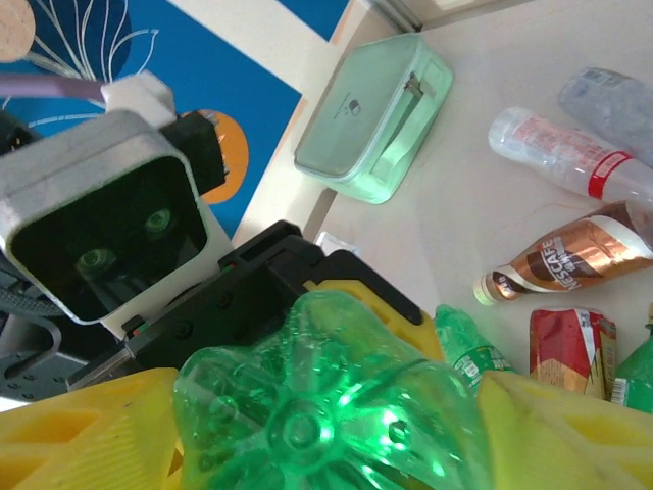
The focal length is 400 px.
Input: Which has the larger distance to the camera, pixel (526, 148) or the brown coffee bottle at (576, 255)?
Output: pixel (526, 148)
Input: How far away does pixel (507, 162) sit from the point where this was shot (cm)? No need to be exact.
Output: 49
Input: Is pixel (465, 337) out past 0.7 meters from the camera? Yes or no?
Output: no
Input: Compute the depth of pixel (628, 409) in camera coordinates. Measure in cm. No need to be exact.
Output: 7
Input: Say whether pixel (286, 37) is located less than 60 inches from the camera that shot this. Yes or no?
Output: yes
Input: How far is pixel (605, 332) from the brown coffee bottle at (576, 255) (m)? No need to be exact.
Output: 0.06
